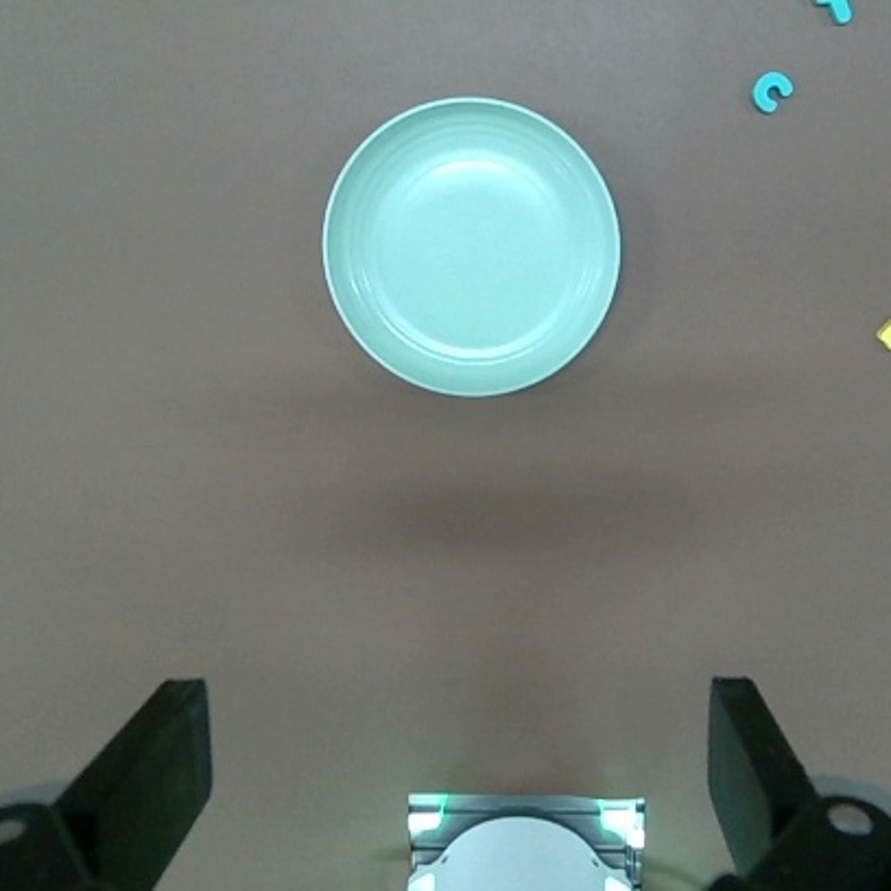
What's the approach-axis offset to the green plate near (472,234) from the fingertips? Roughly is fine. About 43 centimeters
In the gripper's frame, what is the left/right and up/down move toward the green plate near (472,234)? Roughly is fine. 2 centimeters left, 12 centimeters up
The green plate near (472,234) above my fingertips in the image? Yes
